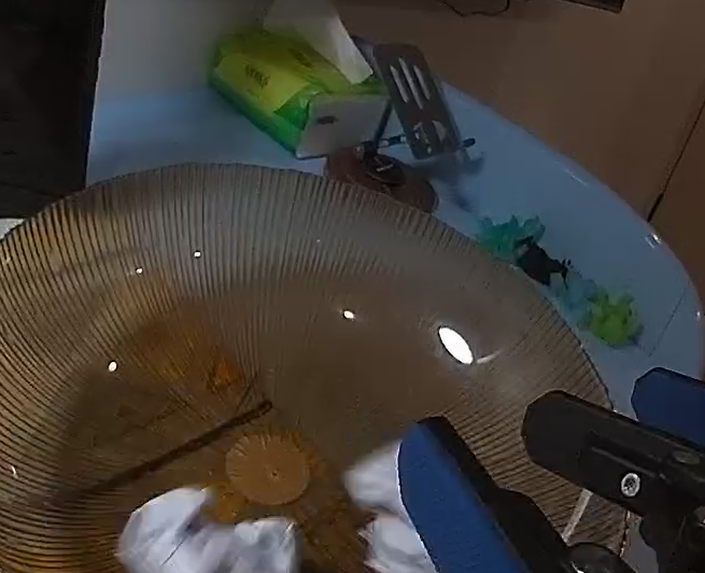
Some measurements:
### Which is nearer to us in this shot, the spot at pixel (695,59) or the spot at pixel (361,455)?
the spot at pixel (361,455)

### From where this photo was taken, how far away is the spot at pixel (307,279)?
32.8 cm

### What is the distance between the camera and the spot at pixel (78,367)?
26.0 cm

